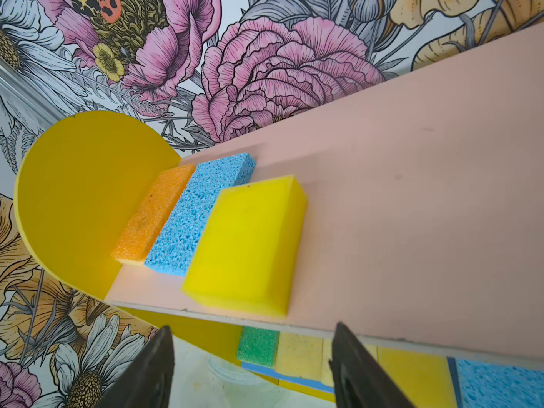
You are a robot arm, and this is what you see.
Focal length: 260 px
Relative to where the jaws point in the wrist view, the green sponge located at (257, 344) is 300 mm down.
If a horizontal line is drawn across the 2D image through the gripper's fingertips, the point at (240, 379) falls below it.
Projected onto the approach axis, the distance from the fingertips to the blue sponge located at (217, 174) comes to 178 mm.
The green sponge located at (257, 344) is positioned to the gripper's right.
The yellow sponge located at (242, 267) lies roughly 63 mm from the fingertips.
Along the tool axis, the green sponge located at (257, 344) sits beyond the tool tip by 201 mm.
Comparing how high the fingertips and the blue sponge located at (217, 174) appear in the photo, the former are lower.
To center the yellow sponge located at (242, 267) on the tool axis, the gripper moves 4 mm to the left and 22 mm down.
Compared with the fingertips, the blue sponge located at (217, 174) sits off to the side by 33 mm to the left.
